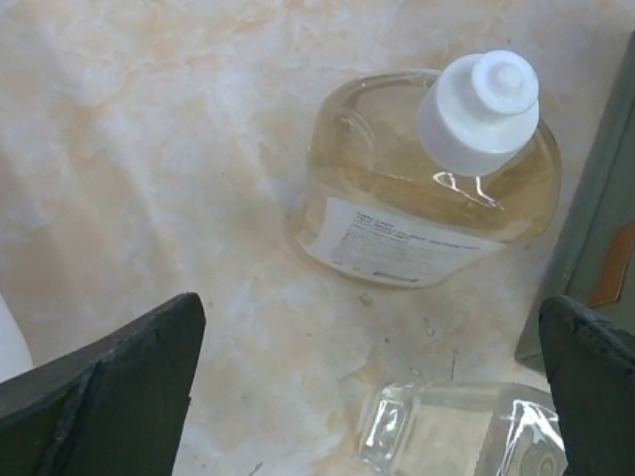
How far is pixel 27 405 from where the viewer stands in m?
0.084

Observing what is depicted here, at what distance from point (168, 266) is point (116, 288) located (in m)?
0.028

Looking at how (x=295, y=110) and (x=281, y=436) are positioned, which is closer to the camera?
(x=281, y=436)

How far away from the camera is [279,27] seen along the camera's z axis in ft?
1.158

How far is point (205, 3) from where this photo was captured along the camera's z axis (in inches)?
13.83

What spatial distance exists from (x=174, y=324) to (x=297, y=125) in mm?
224

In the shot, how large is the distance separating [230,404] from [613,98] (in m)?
0.305

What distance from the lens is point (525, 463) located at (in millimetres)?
148

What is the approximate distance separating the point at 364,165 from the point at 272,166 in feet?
0.516

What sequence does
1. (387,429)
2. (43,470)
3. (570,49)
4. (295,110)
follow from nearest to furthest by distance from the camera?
1. (43,470)
2. (387,429)
3. (295,110)
4. (570,49)

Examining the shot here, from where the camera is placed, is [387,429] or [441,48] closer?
[387,429]

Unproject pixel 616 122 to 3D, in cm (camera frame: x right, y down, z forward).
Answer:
(19.2, -7.5, 35.6)

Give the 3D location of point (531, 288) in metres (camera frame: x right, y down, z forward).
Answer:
(0.126, 0.030, 0.331)

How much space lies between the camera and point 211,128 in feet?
1.093

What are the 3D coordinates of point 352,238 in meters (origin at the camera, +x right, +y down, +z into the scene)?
(0.014, 0.000, 0.231)

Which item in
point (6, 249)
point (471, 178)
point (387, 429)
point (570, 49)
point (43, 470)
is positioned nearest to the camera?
point (43, 470)

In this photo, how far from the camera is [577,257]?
0.332 meters

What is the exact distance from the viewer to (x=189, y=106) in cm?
33.5

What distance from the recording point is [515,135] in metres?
0.151

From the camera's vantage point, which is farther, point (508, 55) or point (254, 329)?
point (254, 329)

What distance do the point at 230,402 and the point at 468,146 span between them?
20.2 cm

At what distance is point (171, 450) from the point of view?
131 mm

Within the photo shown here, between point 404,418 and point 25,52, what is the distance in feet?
0.922
